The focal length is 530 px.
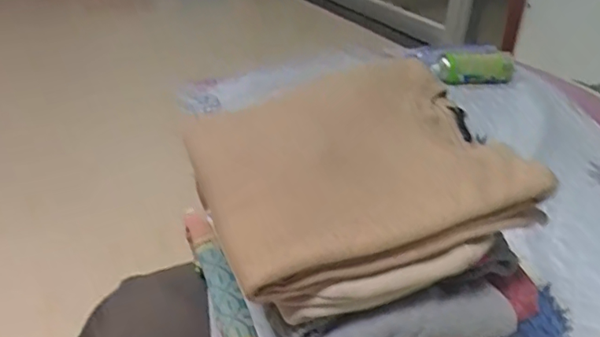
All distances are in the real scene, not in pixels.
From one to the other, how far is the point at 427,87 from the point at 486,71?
0.817m

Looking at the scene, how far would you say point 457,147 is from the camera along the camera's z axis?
572 mm

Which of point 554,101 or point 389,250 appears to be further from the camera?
point 554,101

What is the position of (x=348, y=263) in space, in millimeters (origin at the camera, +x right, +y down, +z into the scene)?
(42, 82, 455)

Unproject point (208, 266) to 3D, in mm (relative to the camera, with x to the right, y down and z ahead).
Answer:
(-114, 121, 656)

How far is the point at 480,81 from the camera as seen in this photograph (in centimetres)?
136.1

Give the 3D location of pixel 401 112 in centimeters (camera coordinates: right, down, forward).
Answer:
(11.5, -6.4, 60.4)

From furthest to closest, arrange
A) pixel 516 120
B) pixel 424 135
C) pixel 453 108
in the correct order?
pixel 516 120 → pixel 453 108 → pixel 424 135

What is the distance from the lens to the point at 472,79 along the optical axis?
1.355 meters

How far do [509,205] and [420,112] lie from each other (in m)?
0.156

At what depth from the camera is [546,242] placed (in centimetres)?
75.3

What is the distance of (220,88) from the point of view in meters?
1.471

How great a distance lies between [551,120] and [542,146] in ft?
0.502

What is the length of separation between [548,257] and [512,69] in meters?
0.790

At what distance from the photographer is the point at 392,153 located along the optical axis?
546mm

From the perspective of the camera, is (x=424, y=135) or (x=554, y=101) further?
(x=554, y=101)

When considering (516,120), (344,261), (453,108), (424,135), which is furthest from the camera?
(516,120)

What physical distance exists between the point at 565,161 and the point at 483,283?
505 millimetres

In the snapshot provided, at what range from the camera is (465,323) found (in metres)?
0.517

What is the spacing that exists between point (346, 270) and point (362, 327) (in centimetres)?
7.2

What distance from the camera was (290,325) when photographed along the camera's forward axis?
485 mm

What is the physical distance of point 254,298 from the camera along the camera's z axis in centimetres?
42.7
